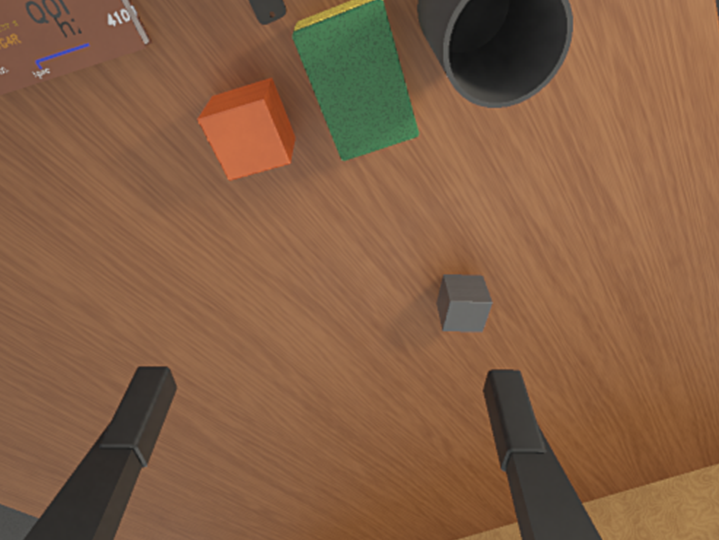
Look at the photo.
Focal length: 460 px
Relative to the camera, the block at [463, 302] sits at a depth of 46.9 cm.
Going straight from the block at [463, 302] to the cube at [248, 129] covers 26.4 cm.
Between point [436, 492] and the cube at [248, 129], the one that comes first in depth is the cube at [248, 129].
Comparing the sponge at [356, 76] with point [158, 153], the nearer to the camera is the sponge at [356, 76].
The camera sees the mug at [498, 40] at a depth of 34.0 cm.
The camera sees point [5, 489] at a depth of 76.9 cm.
The actual distance between the mug at [498, 40] and point [605, 213] is close to 21.6 cm.
